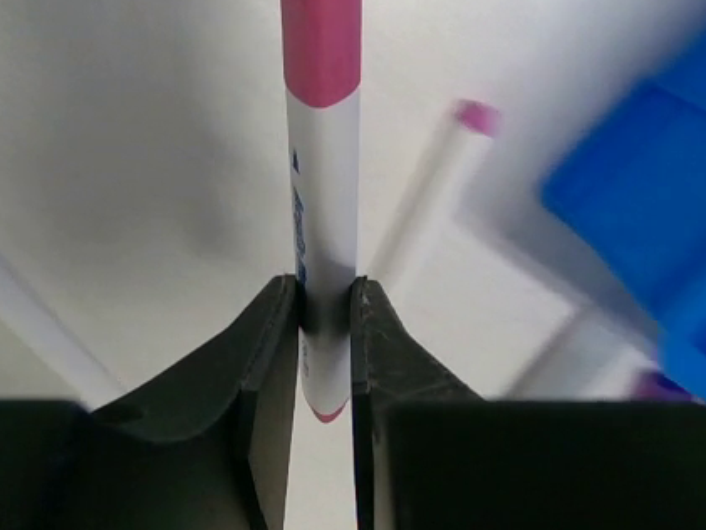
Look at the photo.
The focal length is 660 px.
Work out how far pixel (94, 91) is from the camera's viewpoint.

Approx. 18.7 cm.

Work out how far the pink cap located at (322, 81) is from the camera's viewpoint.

Approx. 10.7 cm.

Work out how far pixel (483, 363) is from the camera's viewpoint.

Approx. 28.1 cm.

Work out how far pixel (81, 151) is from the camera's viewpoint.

Approx. 19.6 cm.

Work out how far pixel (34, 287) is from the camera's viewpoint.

Approx. 22.1 cm.

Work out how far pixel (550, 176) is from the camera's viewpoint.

Approx. 23.1 cm.

